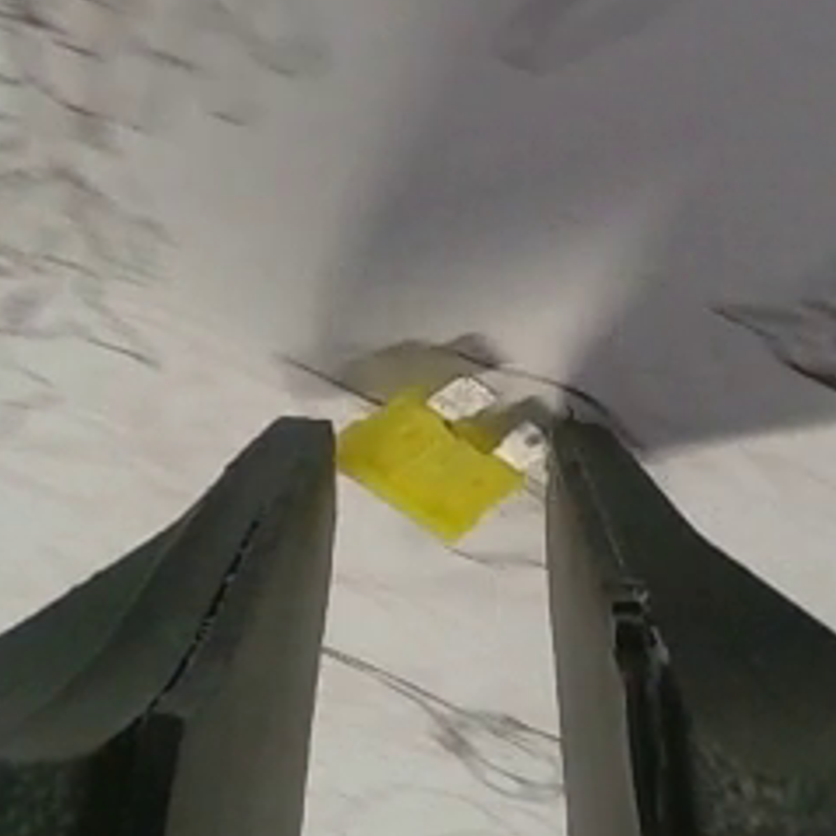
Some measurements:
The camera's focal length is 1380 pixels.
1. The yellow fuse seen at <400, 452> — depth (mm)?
154 mm, roughly.
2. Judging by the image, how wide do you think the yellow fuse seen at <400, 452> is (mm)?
Looks like 11 mm.
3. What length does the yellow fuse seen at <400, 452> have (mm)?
It's 17 mm long.
